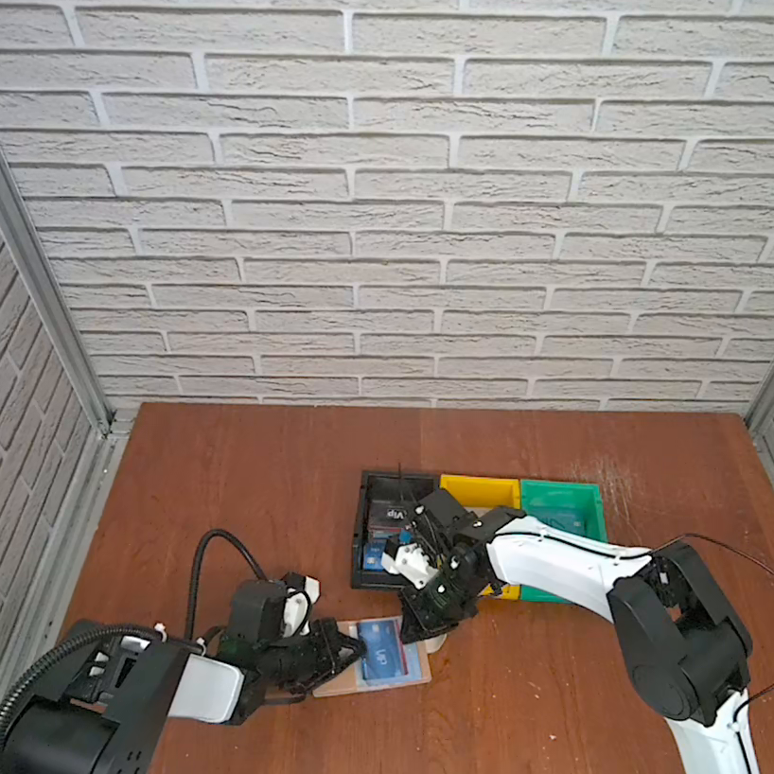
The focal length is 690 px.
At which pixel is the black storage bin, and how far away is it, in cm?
(384, 500), 109.6 cm
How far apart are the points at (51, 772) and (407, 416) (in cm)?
87.9
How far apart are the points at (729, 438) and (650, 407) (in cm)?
14.7
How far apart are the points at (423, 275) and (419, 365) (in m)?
0.180
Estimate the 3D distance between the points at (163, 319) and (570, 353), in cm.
68.9
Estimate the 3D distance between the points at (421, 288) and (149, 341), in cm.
46.8
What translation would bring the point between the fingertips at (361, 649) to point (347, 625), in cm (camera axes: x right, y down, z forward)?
-2.2, -2.6, 3.2
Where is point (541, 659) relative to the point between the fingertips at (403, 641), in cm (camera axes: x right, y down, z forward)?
19.2, 2.5, -0.4
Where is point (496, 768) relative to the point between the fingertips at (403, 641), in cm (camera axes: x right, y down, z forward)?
11.5, 13.7, -10.1
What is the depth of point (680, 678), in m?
0.556
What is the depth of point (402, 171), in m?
0.944
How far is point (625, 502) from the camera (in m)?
1.132
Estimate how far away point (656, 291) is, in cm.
110.0
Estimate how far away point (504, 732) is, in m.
0.881
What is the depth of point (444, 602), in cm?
85.5
